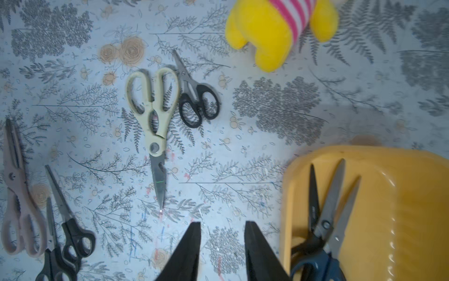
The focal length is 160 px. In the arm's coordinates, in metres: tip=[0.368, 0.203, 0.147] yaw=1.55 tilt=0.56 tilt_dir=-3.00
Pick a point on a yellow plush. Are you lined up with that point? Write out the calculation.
Yellow plush: at (269, 24)
Where the gripper would land: (232, 187)
Gap right in the image: about 0.041 m
Gap up in the image: about 0.165 m
Image right, in the arm's axes = (cos(yaw), sin(yaw)) = (cos(1.55), sin(1.55)) = (0.021, 1.000)
Image up, in the arm's axes = (-sin(yaw), cos(yaw)) = (-1.000, 0.021)
Move = gap right * image right + gap up * image up = 0.041 * (0.021, 1.000) + 0.165 * (-1.000, 0.021) = (-0.164, 0.044) m
Target = tip + move = (0.368, 0.203) + (-0.164, 0.044) = (0.204, 0.247) m
Length of the move = sqrt((-0.164)^2 + 0.044^2) = 0.170 m
Lined up (within 0.02 m)? 0.170 >= 0.02, so no
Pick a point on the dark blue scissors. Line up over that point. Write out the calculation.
Dark blue scissors: at (314, 255)
Where the gripper would land: (232, 187)
Gap right in the image: about 0.095 m
Gap up in the image: about -0.063 m
Image right, in the arm's axes = (cos(yaw), sin(yaw)) = (cos(1.55), sin(1.55)) = (0.021, 1.000)
Image up, in the arm's axes = (-sin(yaw), cos(yaw)) = (-1.000, 0.021)
Move = gap right * image right + gap up * image up = 0.095 * (0.021, 1.000) + (-0.063) * (-1.000, 0.021) = (0.065, 0.094) m
Target = tip + move = (0.368, 0.203) + (0.065, 0.094) = (0.433, 0.297) m
Length of the move = sqrt(0.065^2 + 0.094^2) = 0.114 m
Lined up before moving (within 0.02 m)? 0.114 >= 0.02, so no
